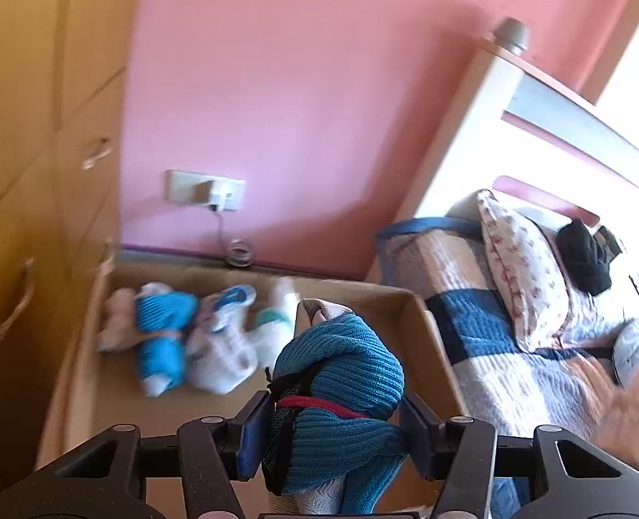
Give me the depth of the spot at (470, 412). Roughly is fine. Don't use digits. Answer: Five hundred ninety-six millimetres.
What's the as-the-crow-flies distance from the shallow brown cardboard box at (417, 320) to the spot at (149, 57)? Roughly is fine. Don't use digits. If something is missing from the image, reply can't see it. Answer: Six hundred seventy-two millimetres.
Report the depth value at the blue-and-white quilted cover at (504, 353). Roughly is fine. Don't use digits. If something is missing from the image, reply can't see it. Answer: Six hundred eighty-one millimetres.
what is distance of the spot at (21, 162) to the camera
Roughly is fine. Don't use digits. Answer: Three hundred two millimetres.
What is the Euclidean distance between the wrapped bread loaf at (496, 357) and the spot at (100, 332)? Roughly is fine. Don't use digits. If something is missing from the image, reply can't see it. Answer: can't see it
